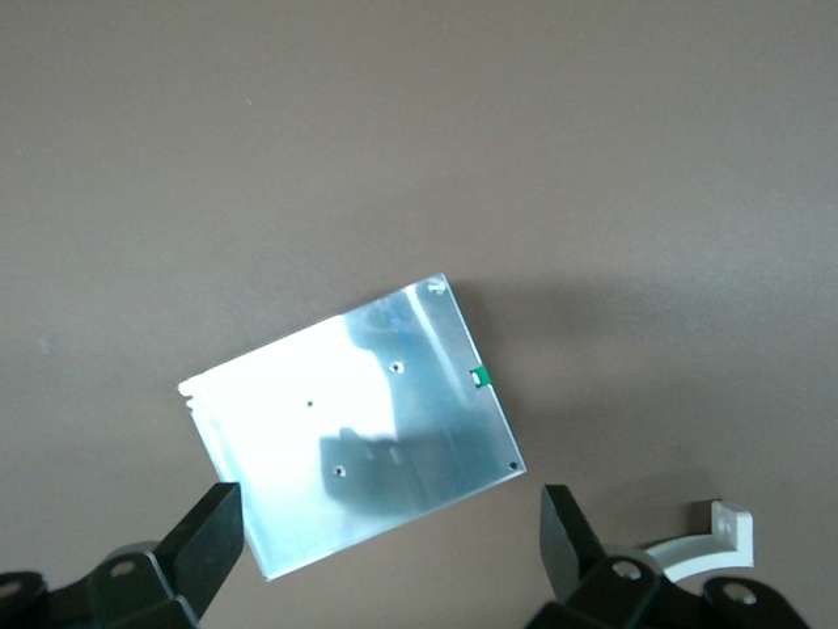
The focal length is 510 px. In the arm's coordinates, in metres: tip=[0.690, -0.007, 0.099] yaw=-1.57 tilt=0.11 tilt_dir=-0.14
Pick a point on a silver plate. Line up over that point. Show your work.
Silver plate: at (354, 427)
Spot straight below the gripper: (398, 461)
Offset right in the image ≈ -0.019 m
Offset up in the image ≈ 0.016 m
Image right, in the arm's axes = (cos(yaw), sin(yaw)) = (cos(-1.57), sin(-1.57)) = (0.001, -1.000)
Image up, in the arm's axes = (-sin(yaw), cos(yaw)) = (1.000, 0.001)
Move = offset right * image right + offset up * image up = -0.019 * (0.001, -1.000) + 0.016 * (1.000, 0.001) = (0.016, 0.019) m
New position = tip + move = (0.690, -0.007) + (0.016, 0.019) = (0.706, 0.012) m
Distance to move = sqrt(0.016^2 + 0.019^2) = 0.025 m
Already lined up (within 0.02 m)? 0.025 >= 0.02, so no
